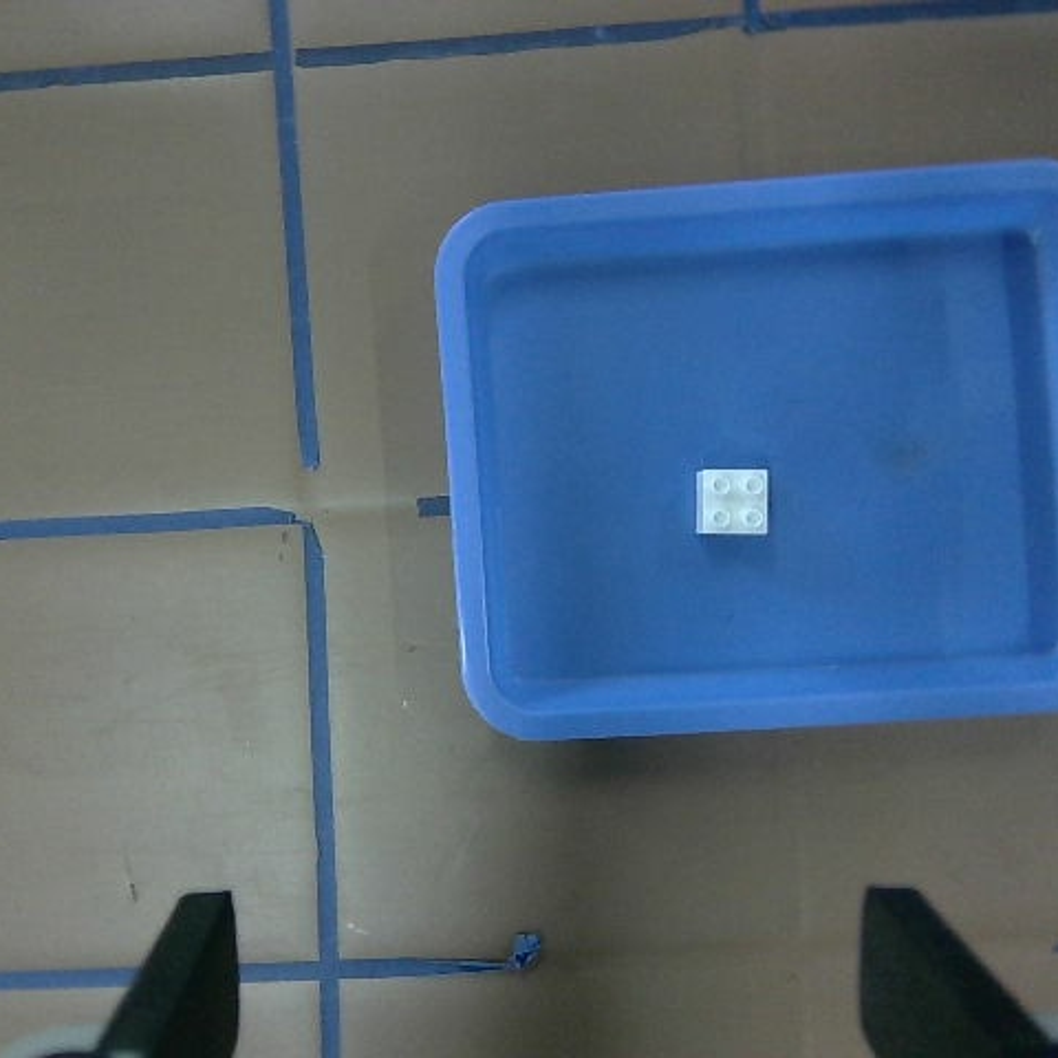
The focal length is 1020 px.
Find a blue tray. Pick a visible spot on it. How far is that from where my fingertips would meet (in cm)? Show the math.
Where the fingertips would meet: at (554, 899), depth ~ 16.0 cm
Blue tray: at (898, 342), depth ~ 52.9 cm
Forward = object depth - fingertip depth = 52.9 - 16.0 = 36.9 cm
Right of the fingertips ~ 20.6 cm
Down from the fingertips ~ -15.6 cm
Total distance = sqrt(forward**2 + right**2 + down**2) = sqrt(36.9**2 + 20.6**2 + (-15.6)**2) = 45.0 cm
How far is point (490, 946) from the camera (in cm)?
53.3
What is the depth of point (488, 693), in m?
0.504
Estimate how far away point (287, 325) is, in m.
0.539
